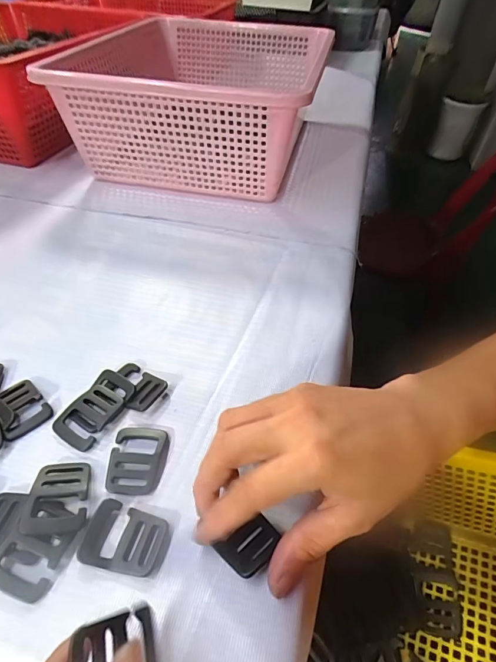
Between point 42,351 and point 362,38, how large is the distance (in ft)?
4.212

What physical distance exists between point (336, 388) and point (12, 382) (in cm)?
23.1

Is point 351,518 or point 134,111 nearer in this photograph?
point 351,518

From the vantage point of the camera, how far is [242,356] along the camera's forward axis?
1.003ft

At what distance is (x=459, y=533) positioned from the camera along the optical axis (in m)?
0.346

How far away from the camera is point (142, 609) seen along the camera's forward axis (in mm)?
177

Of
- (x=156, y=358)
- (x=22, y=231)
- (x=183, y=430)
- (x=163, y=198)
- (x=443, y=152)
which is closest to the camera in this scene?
(x=183, y=430)

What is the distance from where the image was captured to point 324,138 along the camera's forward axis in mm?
621

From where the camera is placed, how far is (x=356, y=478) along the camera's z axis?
18.1cm

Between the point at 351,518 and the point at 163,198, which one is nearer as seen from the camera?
the point at 351,518

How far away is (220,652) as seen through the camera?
181mm

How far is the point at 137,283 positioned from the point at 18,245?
5.83 inches

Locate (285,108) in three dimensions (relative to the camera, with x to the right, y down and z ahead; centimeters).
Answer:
(3.6, -21.3, 37.0)

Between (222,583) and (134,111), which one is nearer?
(222,583)

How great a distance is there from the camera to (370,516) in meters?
0.190

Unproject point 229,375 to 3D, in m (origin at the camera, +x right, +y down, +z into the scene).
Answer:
(-0.014, 0.034, 0.292)

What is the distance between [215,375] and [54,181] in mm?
370

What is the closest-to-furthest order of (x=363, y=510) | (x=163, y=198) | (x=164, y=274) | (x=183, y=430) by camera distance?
(x=363, y=510) → (x=183, y=430) → (x=164, y=274) → (x=163, y=198)

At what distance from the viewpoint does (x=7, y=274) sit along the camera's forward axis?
36.4 cm

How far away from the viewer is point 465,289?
2.291m

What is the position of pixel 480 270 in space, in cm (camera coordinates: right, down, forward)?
(132.9, -34.6, 221.2)

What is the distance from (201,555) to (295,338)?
0.174 meters

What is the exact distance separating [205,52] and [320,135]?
0.253 m
